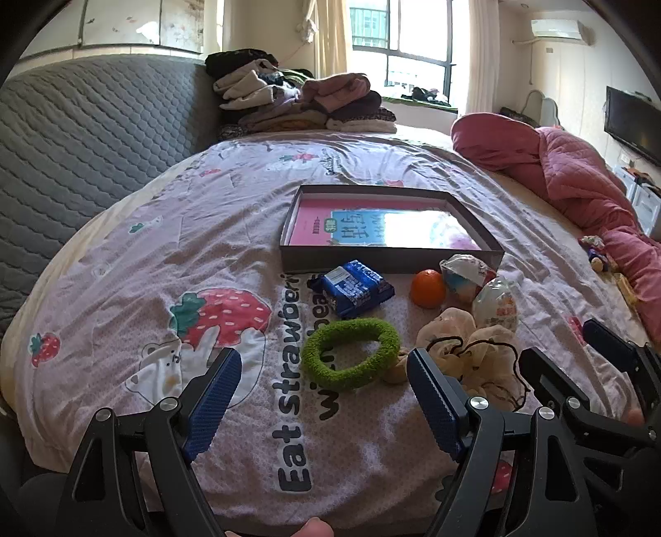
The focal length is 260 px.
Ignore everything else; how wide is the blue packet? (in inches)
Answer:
approximately 2.2 inches
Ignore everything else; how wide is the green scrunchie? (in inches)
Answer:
approximately 3.0 inches
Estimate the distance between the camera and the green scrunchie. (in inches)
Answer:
approximately 8.5 inches
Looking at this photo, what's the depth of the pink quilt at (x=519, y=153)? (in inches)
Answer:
approximately 25.6 inches
